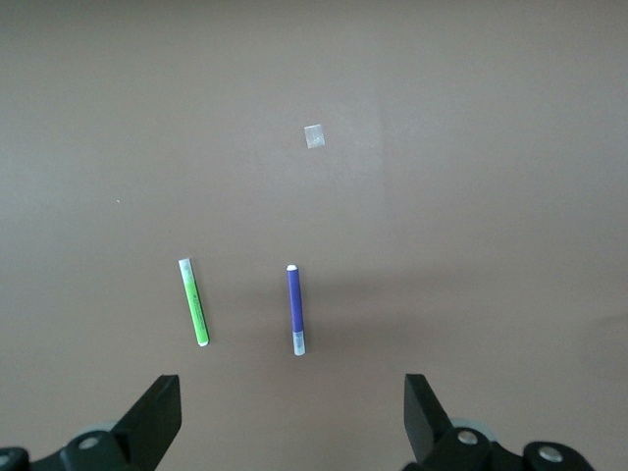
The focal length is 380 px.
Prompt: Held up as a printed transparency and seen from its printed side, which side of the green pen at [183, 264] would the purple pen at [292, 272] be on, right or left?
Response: Right

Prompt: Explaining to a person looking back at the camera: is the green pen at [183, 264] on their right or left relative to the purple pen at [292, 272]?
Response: Right

